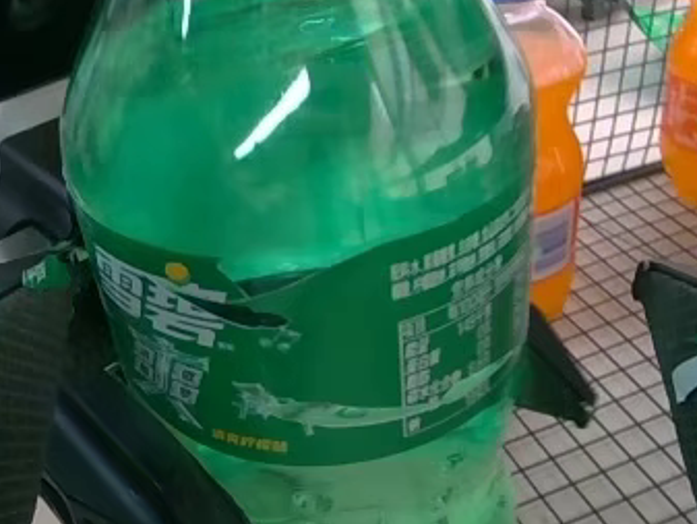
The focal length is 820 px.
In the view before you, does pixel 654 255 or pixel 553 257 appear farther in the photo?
pixel 654 255

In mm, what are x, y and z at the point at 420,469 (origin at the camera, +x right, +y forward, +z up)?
(10, 114, -28)

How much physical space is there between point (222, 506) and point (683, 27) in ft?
1.18

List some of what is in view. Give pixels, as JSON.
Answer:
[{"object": "bottle", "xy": [311, 230]}]

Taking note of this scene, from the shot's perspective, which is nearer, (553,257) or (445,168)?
(445,168)

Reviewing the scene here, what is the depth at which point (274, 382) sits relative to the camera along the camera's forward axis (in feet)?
0.32

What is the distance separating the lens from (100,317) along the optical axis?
0.379 feet

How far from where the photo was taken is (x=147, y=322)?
100 mm

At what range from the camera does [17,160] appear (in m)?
0.13

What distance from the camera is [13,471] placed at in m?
0.08

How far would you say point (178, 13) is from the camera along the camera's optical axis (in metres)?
0.09

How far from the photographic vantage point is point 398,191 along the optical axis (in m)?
0.09

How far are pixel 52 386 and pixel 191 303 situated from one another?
18 mm

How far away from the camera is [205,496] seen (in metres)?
0.11

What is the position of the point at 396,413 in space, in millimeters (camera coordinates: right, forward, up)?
(6, 104, -19)

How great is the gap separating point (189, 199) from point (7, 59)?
5.2 cm

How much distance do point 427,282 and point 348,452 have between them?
2.6cm

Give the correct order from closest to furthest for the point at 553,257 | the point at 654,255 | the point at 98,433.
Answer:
the point at 98,433 < the point at 553,257 < the point at 654,255
